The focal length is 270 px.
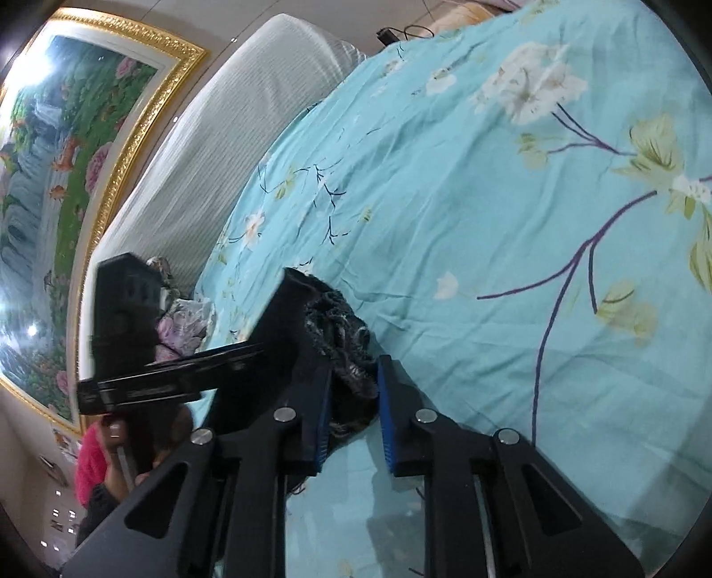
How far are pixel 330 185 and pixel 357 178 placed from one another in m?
0.052

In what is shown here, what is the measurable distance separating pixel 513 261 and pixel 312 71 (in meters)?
0.656

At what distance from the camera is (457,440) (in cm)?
6.5

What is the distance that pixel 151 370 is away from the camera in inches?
4.73

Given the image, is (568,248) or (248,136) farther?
(248,136)

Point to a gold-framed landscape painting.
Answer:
[66, 177]

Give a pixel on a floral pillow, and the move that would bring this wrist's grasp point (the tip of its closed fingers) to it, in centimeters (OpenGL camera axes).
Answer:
(182,320), offset (-38.5, -2.7, -39.5)

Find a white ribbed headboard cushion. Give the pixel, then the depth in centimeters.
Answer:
(222,133), 50.1 centimeters

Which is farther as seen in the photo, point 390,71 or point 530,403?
point 390,71

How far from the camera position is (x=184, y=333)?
0.523 metres

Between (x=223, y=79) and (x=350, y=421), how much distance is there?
738mm

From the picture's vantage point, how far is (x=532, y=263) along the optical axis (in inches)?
3.26

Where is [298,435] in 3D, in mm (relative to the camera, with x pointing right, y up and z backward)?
(-17, -43, -73)

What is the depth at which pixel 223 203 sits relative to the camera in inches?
21.83

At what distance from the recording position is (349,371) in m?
0.112

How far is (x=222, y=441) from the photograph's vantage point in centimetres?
6.7

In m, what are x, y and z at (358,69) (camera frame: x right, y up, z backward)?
(0.008, 0.464, -0.427)

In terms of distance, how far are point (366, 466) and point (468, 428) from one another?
0.172 feet

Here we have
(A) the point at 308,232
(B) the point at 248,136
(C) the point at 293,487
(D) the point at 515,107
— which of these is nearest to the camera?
(D) the point at 515,107

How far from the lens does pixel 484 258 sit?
0.329 ft
